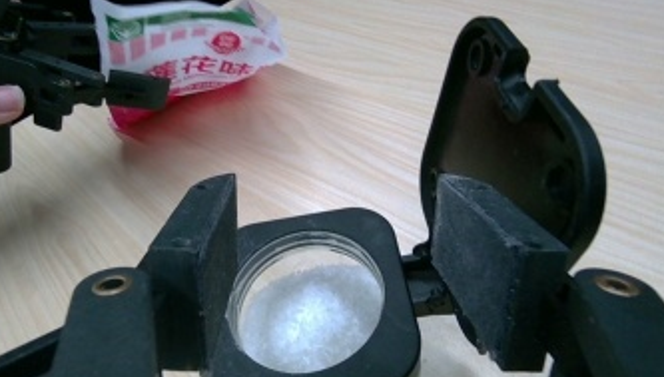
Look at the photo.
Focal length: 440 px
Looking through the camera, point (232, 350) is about 0.143 m away.
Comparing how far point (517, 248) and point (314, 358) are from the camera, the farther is point (314, 358).
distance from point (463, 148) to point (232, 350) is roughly 0.098 m
